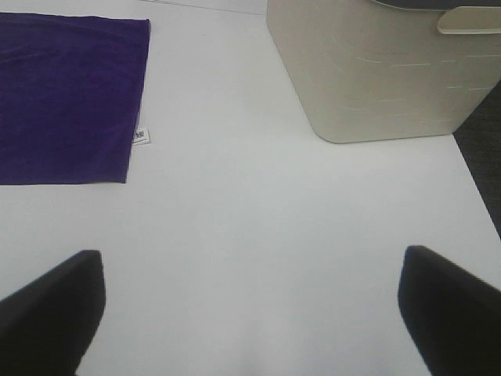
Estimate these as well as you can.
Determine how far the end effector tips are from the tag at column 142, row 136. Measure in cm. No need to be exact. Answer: 36 cm.
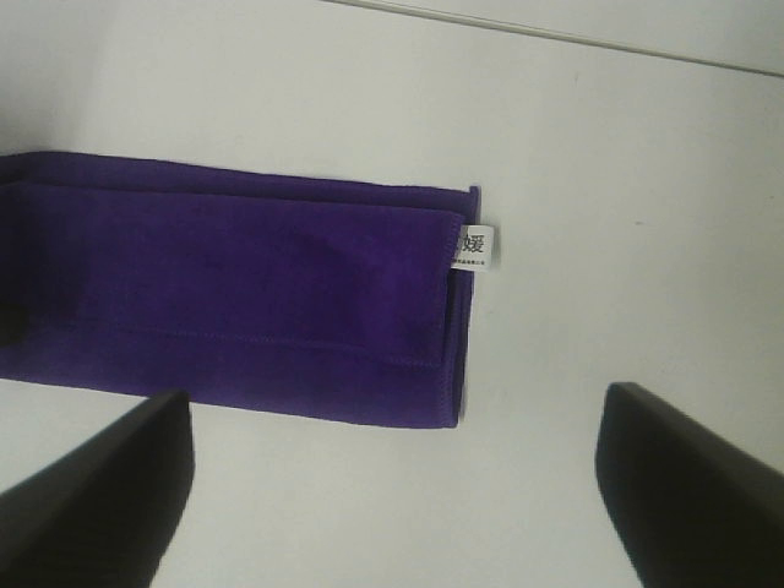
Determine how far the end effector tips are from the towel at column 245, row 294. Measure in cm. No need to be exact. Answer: 22 cm.
